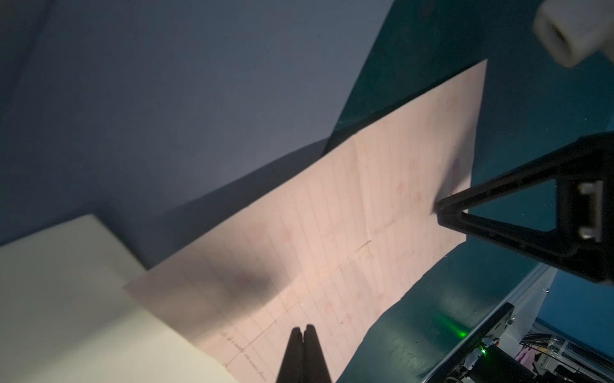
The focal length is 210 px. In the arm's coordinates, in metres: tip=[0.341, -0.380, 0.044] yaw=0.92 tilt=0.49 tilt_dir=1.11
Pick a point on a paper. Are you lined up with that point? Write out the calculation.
Paper: pixel (322, 253)
Where the gripper would land: (281, 291)
Error right in the picture ≈ 0.025 m
Error up in the picture ≈ 0.015 m
Picture right, in the arm's axes = (cos(yaw), sin(yaw)) = (cos(0.92), sin(0.92)) = (0.606, 0.796)
Picture up, in the arm's axes = (-sin(yaw), cos(yaw)) = (-0.796, 0.606)
Move = error right · picture right + error up · picture up = 0.025 · (0.606, 0.796) + 0.015 · (-0.796, 0.606) = (0.003, 0.029) m
Target = tip + move = (0.341, -0.380) + (0.003, 0.029) = (0.344, -0.351) m
Distance to move = √(0.003² + 0.029²) = 0.029 m
Lined up (within 0.02 m)? 0.029 ≥ 0.02, so no
